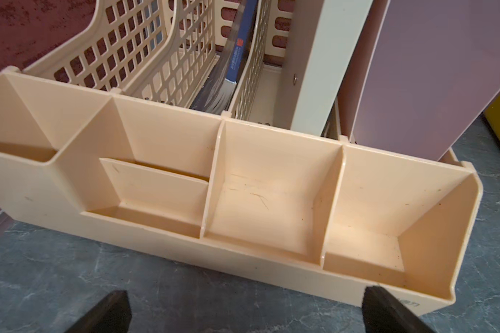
[INFO] lateral correction for the tan slotted file rack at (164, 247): 5.9 cm to the left
[INFO] the tan slotted file rack along-axis offset from the gripper tips: 6.8 cm
